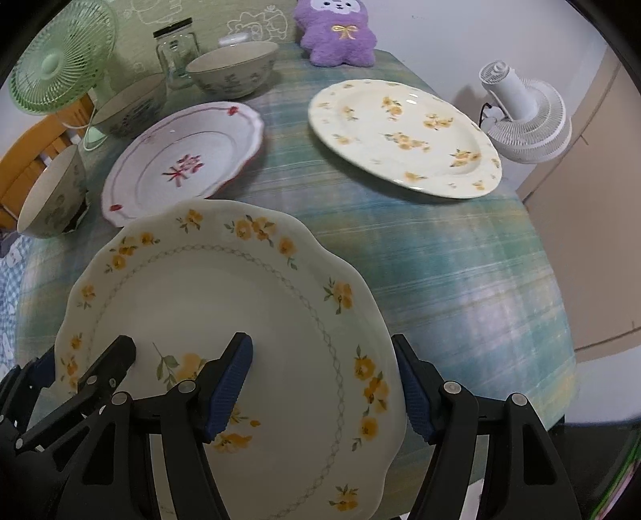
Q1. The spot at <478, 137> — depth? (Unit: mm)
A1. 203

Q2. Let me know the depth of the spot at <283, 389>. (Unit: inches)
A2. 4.4

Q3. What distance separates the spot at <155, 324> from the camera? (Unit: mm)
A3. 125

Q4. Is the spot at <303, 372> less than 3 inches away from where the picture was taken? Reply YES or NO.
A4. NO

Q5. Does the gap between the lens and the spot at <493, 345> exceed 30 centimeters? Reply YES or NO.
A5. NO

